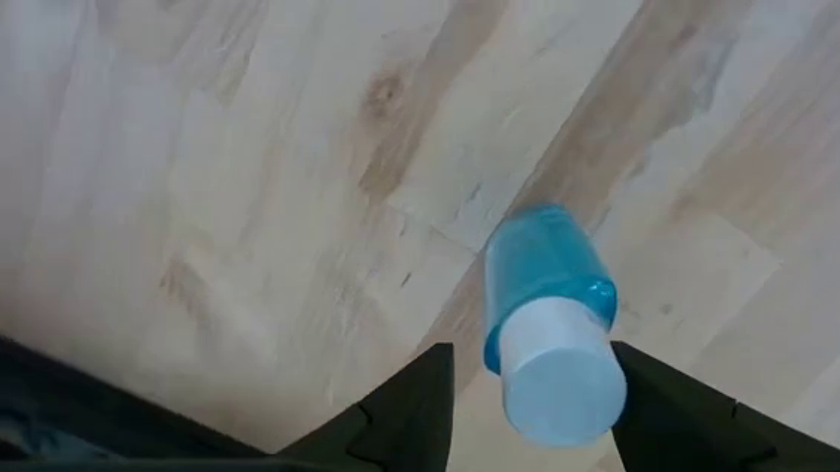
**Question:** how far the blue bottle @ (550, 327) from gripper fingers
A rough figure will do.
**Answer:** 2 cm

